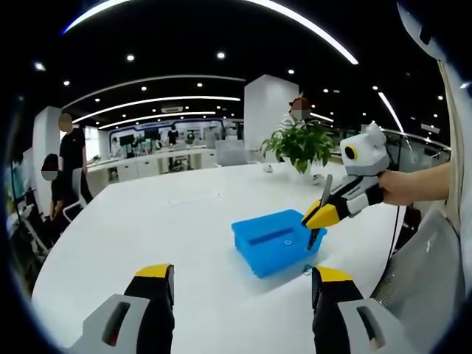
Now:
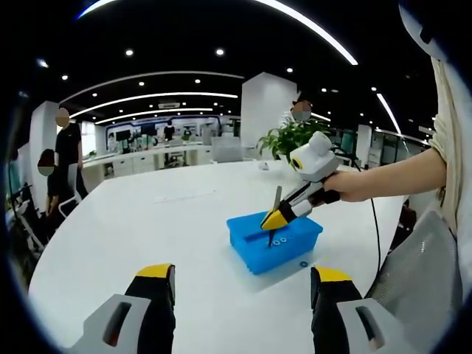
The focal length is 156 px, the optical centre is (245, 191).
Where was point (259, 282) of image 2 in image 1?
[264, 284]
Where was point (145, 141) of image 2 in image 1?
[149, 146]
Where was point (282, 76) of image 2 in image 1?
[283, 78]
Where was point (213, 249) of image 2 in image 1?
[218, 253]
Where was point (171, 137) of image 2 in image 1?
[175, 141]
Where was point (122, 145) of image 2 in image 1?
[126, 150]
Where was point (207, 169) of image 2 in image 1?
[212, 172]
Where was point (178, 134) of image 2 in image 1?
[182, 138]
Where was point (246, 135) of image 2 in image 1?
[250, 138]
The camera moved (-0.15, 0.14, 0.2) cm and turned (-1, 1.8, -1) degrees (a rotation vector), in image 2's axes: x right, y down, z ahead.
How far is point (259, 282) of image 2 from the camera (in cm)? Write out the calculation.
Same point in image 1: (264, 284)
Lens distortion: too large to triangulate
Depth by eye ~ 22.9 cm
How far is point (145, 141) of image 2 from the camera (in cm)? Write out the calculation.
Same point in image 1: (149, 146)
Lens distortion: too large to triangulate
Depth by eye ~ 411.0 cm
